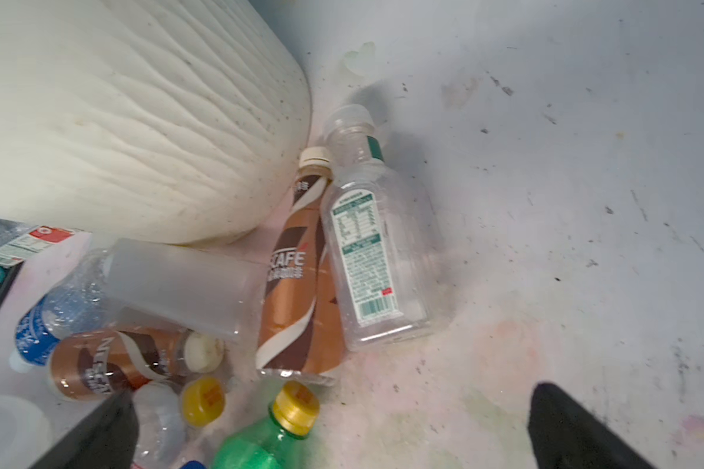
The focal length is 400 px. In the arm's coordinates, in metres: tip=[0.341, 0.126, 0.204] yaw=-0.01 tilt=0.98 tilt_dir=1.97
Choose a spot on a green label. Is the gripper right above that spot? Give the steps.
Green label: pixel (360, 238)
Spot straight below the gripper: (486, 376)
Offset right in the picture ≈ -0.052 m
Offset up in the picture ≈ 0.075 m
Picture right, in the arm's axes = (cos(yaw), sin(yaw)) = (cos(-0.01), sin(-0.01)) = (1.000, -0.010)
Picture up, in the arm's axes = (-sin(yaw), cos(yaw)) = (0.010, 1.000)
Move = offset right * picture right + offset up * picture up = -0.052 * (1.000, -0.010) + 0.075 * (0.010, 1.000) = (-0.051, 0.076) m
Goal = tip + move = (0.341, 0.126) + (-0.051, 0.076) = (0.290, 0.202) m
Length of the move = sqrt((-0.051)^2 + 0.076^2) = 0.092 m
Lined up (within 0.02 m)? 0.092 >= 0.02, so no
